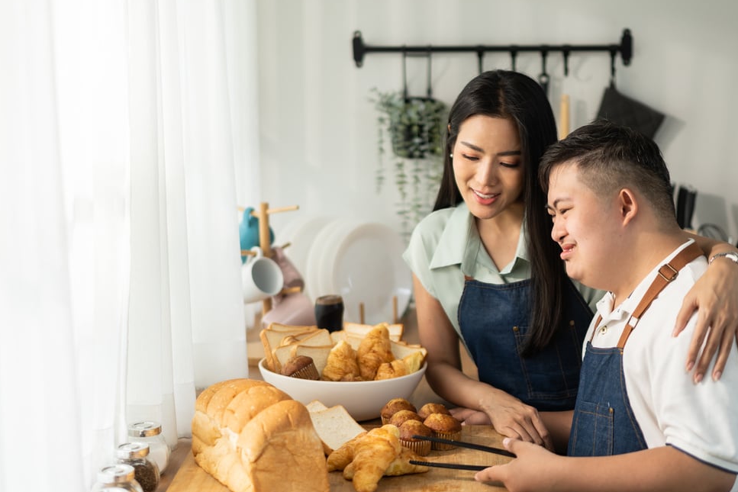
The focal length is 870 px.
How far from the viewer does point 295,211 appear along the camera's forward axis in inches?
122

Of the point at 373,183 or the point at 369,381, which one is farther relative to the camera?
the point at 373,183

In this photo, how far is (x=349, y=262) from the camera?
8.71 feet

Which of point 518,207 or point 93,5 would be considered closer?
point 93,5

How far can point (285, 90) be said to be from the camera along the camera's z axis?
9.91ft

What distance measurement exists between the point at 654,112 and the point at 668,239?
1.72 metres

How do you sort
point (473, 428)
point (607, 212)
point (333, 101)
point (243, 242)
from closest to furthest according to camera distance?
point (607, 212) < point (473, 428) < point (243, 242) < point (333, 101)

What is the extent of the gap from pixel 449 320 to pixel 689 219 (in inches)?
53.2

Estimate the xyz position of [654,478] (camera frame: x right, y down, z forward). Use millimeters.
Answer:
(373, 305, 1122)

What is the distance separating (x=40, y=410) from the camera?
3.15 ft

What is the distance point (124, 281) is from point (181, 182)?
9.7 inches

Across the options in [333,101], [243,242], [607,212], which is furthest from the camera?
[333,101]

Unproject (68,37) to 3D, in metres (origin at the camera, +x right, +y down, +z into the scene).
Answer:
(-0.43, -0.30, 1.28)

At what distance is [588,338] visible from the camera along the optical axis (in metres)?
1.44

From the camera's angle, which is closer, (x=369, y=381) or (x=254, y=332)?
(x=369, y=381)

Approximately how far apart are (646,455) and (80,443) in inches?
28.2

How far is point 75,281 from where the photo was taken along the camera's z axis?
1295 millimetres

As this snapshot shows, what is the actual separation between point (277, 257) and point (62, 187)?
1.37 metres

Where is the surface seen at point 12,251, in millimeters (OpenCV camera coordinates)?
(-372, 6, 927)

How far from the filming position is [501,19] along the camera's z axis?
115 inches

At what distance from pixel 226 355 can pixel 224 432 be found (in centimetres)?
42

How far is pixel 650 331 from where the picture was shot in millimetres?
1208

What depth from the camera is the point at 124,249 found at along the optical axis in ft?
4.76
